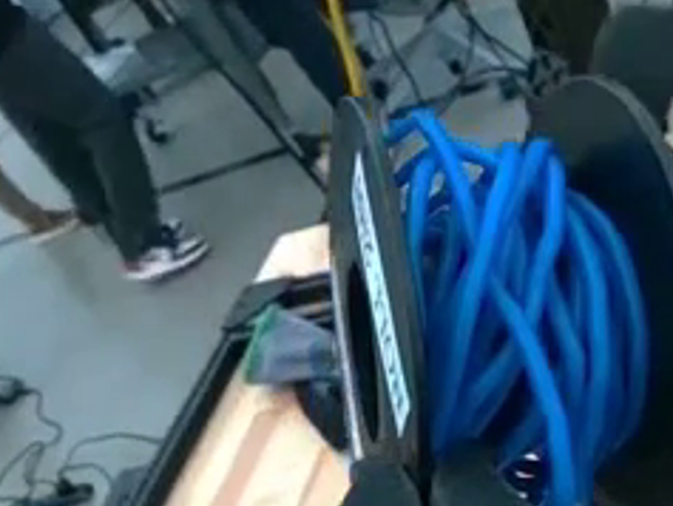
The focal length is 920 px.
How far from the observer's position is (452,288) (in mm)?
116

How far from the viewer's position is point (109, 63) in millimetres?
3744

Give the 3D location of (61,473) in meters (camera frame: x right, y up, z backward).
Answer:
(-0.730, -0.583, -2.382)

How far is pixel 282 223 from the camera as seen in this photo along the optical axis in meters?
2.876

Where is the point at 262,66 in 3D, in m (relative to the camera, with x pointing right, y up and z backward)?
(-0.265, 0.657, -3.369)

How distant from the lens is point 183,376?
2.468 metres

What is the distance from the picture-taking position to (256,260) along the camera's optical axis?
9.111ft

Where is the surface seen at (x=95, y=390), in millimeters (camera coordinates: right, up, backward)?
(-704, -403, -2649)

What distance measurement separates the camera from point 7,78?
273.1 cm

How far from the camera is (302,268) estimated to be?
0.913 meters

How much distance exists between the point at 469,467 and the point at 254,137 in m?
3.421

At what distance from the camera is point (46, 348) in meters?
3.047

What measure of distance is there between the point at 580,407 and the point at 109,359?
2768 mm

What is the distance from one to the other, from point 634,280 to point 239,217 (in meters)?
2.977

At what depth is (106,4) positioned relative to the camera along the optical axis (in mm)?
3735

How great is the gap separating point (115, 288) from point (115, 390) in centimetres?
62.3
